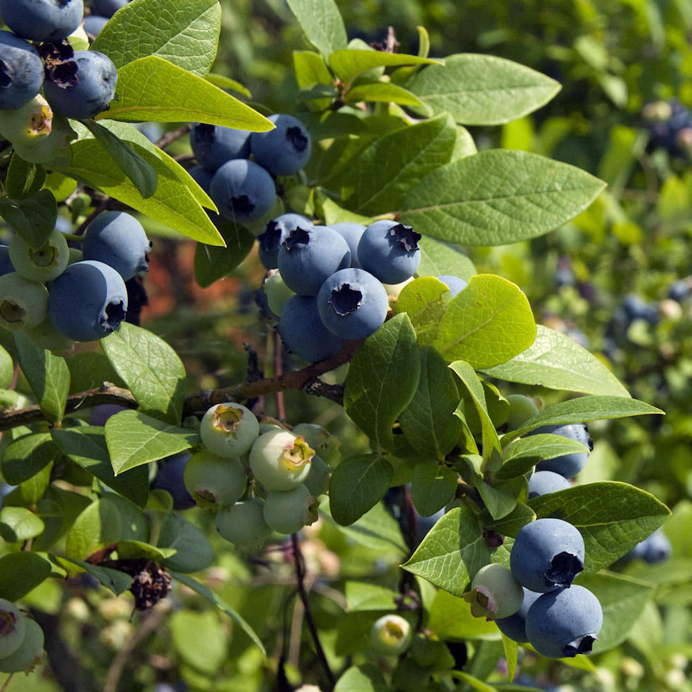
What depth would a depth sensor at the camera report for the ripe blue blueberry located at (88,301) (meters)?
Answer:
Roughly 0.215 metres from the viewpoint.
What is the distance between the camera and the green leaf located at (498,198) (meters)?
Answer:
Somewhere near 0.266 metres.
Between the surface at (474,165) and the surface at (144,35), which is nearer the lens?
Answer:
Closer: the surface at (144,35)
